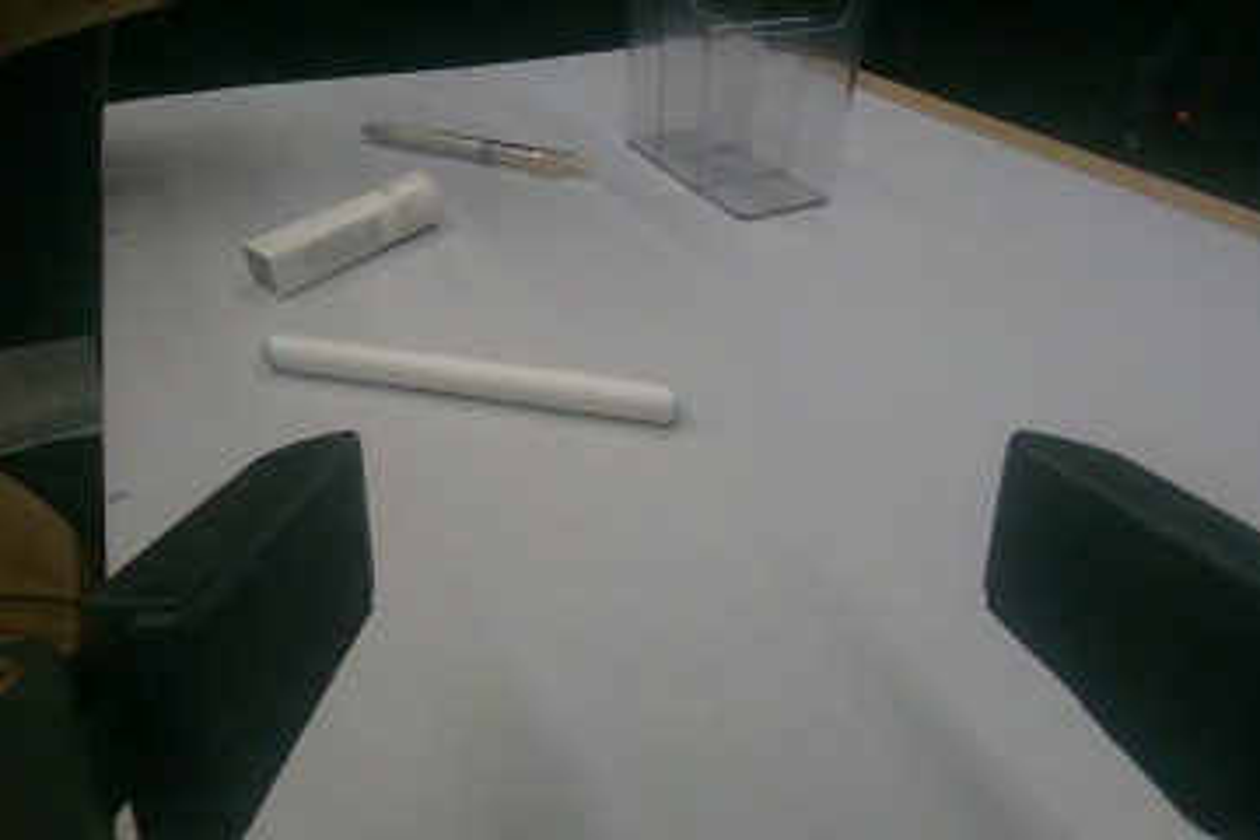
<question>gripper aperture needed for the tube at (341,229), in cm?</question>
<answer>Roughly 2.6 centimeters.</answer>
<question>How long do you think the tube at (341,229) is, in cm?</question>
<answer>Roughly 9.1 centimeters.</answer>
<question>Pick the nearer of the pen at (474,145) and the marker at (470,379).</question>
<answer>The marker.</answer>
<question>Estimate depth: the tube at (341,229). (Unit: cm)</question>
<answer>Roughly 31.9 centimeters.</answer>
